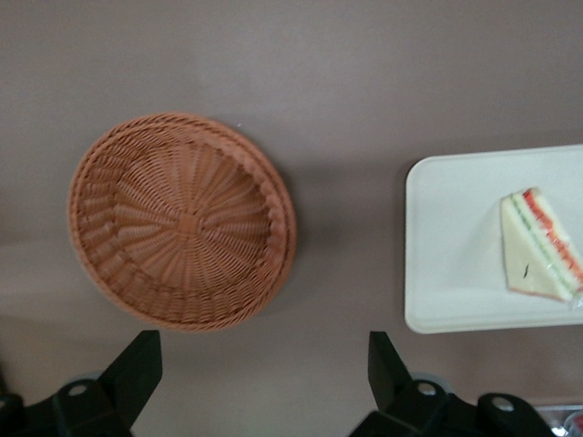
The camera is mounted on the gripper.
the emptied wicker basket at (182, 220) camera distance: 48.5 centimetres
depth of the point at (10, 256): 52.7 centimetres
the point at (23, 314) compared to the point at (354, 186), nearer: the point at (354, 186)
